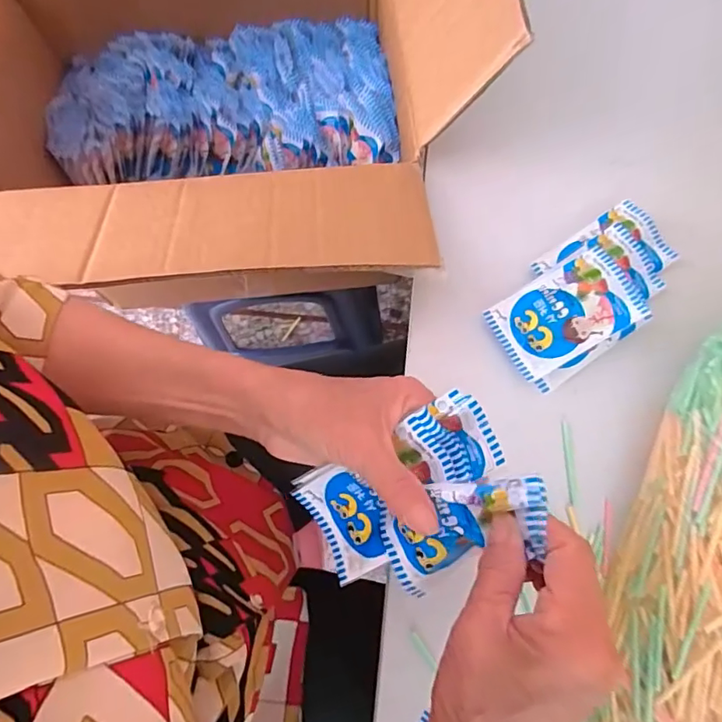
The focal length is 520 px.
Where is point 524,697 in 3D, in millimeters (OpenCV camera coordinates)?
(65, 133, 203)

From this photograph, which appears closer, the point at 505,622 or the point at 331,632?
the point at 505,622

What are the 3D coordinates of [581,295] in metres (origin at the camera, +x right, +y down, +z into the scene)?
(0.168, -0.050, 0.392)

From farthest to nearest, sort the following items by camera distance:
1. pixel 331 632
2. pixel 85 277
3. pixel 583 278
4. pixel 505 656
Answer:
pixel 331 632
pixel 583 278
pixel 85 277
pixel 505 656

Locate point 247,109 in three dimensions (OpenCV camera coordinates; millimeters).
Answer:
(-132, -293, 600)

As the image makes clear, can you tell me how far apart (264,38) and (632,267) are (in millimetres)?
491

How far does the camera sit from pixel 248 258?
1.189 feet

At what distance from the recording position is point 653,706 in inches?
12.31

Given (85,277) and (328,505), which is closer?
(328,505)

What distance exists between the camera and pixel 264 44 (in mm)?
608

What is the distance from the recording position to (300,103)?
585mm

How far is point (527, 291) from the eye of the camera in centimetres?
40.7

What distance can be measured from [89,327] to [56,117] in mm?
401

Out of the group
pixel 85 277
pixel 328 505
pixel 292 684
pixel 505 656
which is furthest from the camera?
pixel 292 684

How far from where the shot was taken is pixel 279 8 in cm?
58.9

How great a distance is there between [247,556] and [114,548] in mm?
181

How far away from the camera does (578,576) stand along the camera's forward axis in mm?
217

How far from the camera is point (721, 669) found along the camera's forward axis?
11.80 inches

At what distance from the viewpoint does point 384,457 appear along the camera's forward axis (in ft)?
0.87

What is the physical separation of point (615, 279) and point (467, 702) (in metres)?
0.31

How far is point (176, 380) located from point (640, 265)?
1.181 ft

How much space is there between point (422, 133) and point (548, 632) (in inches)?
14.78

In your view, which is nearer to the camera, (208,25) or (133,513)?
(133,513)
